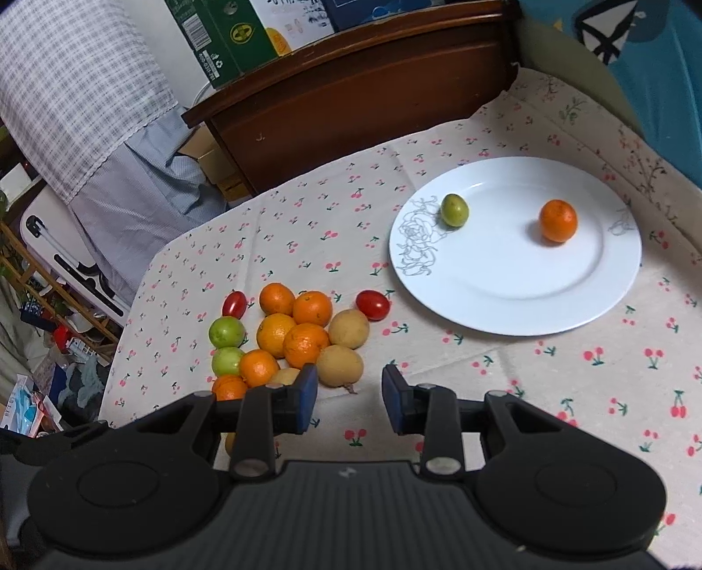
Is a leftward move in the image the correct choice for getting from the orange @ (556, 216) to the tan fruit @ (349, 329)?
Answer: Yes
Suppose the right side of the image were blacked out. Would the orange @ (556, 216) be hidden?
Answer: Yes
